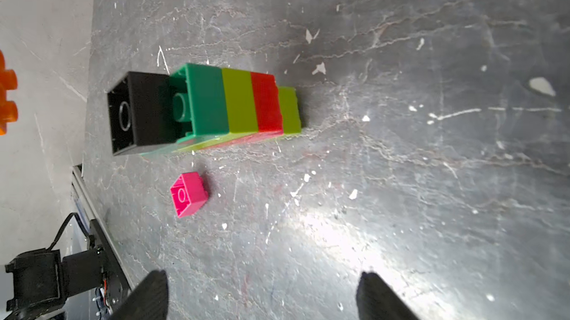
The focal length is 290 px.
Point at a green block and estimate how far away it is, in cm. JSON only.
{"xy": [288, 93], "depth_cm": 19.9}
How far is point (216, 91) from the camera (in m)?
0.140
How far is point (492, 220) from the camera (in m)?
0.132
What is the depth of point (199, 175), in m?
0.307
